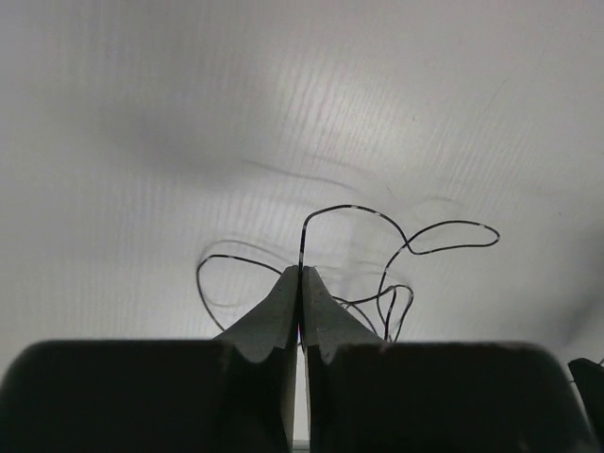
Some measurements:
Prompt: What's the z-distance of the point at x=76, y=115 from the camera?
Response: around 0.167 m

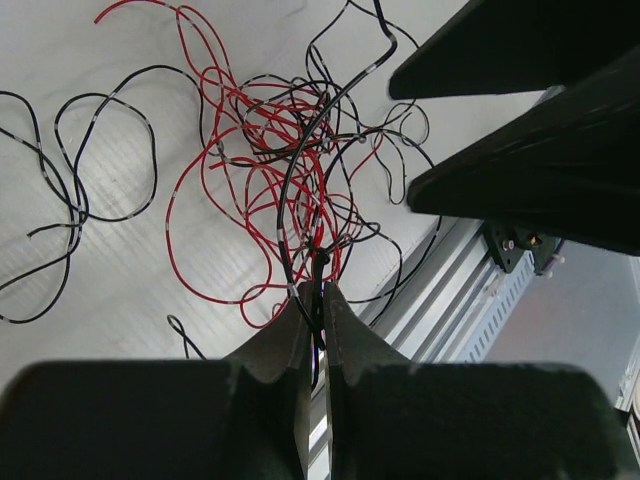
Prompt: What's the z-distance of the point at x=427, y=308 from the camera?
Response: around 0.367 m

